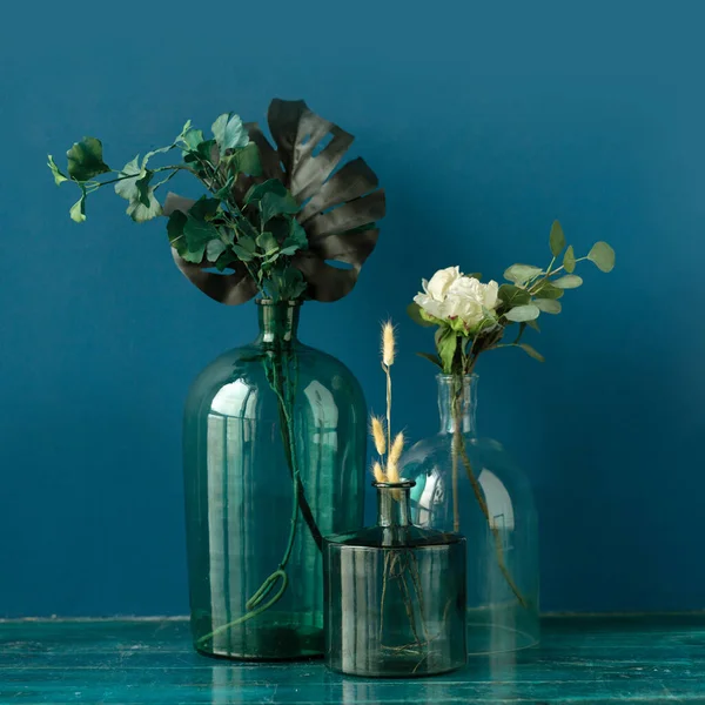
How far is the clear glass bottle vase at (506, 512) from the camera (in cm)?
235.9
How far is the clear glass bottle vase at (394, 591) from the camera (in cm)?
220.2
